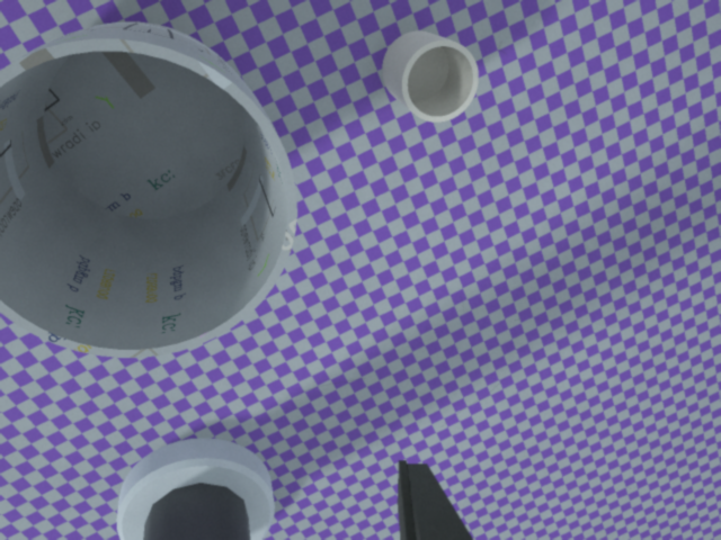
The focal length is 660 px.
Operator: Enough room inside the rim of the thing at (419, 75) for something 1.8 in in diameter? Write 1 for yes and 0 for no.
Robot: 0
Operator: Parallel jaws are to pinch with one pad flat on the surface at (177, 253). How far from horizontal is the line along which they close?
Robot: about 5°
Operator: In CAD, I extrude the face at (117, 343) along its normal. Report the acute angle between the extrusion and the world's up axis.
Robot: about 88°
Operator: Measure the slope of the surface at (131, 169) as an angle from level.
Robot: about 0°
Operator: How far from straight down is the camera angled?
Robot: about 30°
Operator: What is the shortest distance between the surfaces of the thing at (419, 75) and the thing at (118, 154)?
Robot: about 2.4 in
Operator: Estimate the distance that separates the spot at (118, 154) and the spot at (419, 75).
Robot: about 5.7 in
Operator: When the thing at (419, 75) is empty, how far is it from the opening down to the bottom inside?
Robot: about 1.2 in
